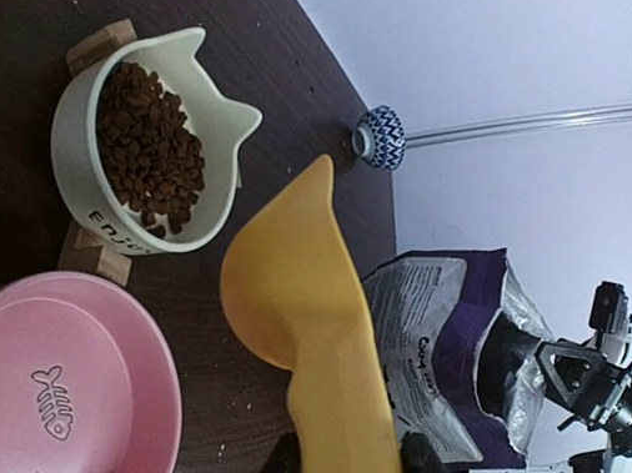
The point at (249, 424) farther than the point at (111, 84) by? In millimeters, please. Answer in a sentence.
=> How much farther the point at (249, 424) is than the point at (111, 84) from the camera: 139 millimetres.
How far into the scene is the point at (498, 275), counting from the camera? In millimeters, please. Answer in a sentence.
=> Looking through the camera, the point at (498, 275) is about 342 millimetres away.
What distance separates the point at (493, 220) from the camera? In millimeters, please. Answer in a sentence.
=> The z-distance from the camera to the point at (493, 220) is 928 millimetres.
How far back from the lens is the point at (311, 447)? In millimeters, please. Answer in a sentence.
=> The point at (311, 447) sits 80 millimetres from the camera.
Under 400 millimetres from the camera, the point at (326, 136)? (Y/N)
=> N
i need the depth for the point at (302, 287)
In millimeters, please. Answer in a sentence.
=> The point at (302, 287) is at a depth of 118 millimetres.
